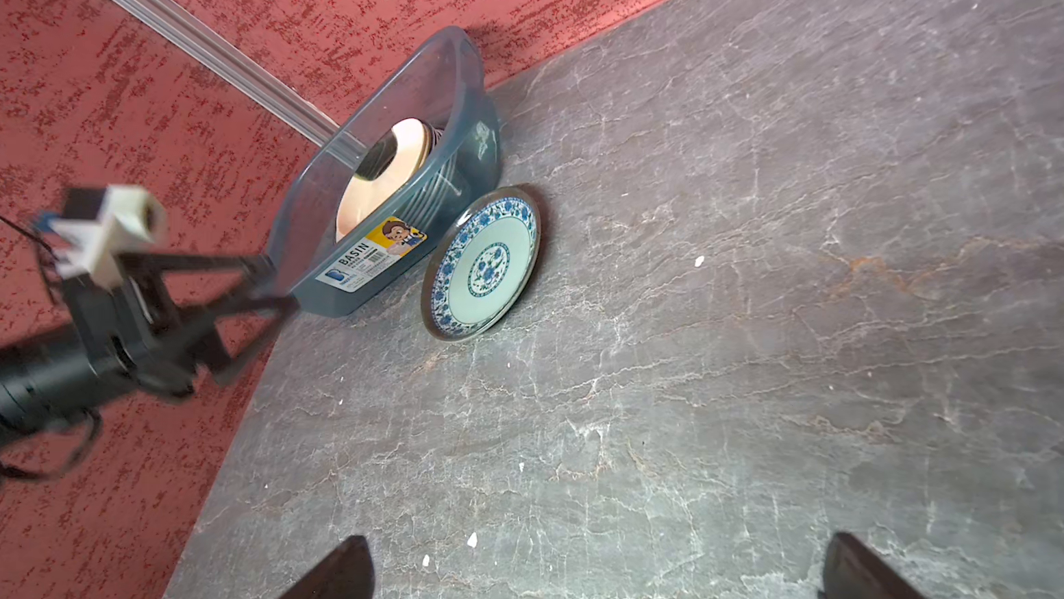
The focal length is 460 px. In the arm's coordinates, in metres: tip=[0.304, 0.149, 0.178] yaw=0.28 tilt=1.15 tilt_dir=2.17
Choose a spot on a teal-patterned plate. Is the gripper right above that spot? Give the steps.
Teal-patterned plate: at (485, 263)
Spot straight below the gripper: (795, 594)
Error right in the picture ≈ -0.219 m
Error up in the picture ≈ 0.264 m
Picture right, in the arm's axes = (cos(yaw), sin(yaw)) = (cos(0.28), sin(0.28)) = (0.961, 0.276)
Picture up, in the arm's axes = (-sin(yaw), cos(yaw)) = (-0.276, 0.961)
Move = error right · picture right + error up · picture up = -0.219 · (0.961, 0.276) + 0.264 · (-0.276, 0.961) = (-0.283, 0.193) m
Target = tip + move = (0.304, 0.149) + (-0.283, 0.193) = (0.021, 0.342) m
Length of the move = √((-0.283)² + 0.193²) = 0.343 m
Lined up (within 0.02 m)? 0.343 ≥ 0.02, so no
